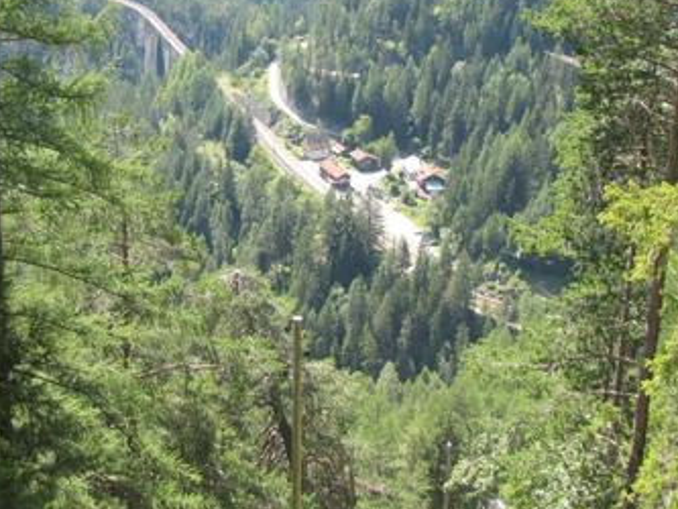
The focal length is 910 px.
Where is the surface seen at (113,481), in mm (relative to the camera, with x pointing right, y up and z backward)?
(-3042, -3023, -12482)

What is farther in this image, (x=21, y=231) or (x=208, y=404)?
(x=208, y=404)

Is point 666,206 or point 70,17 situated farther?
point 70,17

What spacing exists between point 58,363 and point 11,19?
174 inches

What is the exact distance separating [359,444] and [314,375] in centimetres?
808

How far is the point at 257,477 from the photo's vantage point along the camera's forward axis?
1831cm

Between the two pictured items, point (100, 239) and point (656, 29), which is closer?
point (656, 29)

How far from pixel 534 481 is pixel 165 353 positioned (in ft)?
21.4

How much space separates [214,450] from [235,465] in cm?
77

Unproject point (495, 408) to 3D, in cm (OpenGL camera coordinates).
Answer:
(868, -845, -5229)

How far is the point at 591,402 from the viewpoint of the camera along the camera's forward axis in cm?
1474

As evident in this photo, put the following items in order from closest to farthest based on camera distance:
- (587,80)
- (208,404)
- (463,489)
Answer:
(587,80) < (208,404) < (463,489)

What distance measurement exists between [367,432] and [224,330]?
28.8 metres

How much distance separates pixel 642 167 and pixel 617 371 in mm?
3630

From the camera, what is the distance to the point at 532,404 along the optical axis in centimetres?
1630

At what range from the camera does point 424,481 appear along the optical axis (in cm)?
3967

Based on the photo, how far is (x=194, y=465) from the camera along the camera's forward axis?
1606 centimetres

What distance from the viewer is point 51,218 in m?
11.8

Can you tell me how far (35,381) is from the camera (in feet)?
39.3

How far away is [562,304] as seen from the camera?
16.1m

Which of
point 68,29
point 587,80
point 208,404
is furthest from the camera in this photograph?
point 208,404

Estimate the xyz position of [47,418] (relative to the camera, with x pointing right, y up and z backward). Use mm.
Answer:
(-3669, -2046, -11592)

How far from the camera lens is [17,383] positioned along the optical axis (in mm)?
11551
